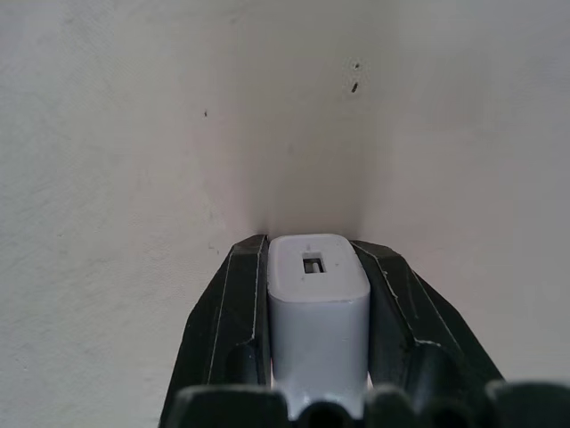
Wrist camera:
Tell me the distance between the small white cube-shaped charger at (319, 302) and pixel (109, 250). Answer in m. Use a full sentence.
The actual distance between the small white cube-shaped charger at (319, 302) and pixel (109, 250) is close to 0.066 meters.
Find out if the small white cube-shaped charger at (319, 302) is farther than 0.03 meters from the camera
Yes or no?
Yes
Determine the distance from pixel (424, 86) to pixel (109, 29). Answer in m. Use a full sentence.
The Euclidean distance from pixel (424, 86) to pixel (109, 29) measures 0.078 meters.
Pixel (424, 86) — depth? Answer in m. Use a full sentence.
Pixel (424, 86) appears at a camera distance of 0.088 meters.
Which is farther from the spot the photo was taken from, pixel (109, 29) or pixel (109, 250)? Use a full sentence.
Of pixel (109, 29) and pixel (109, 250), the camera is farther from pixel (109, 250).
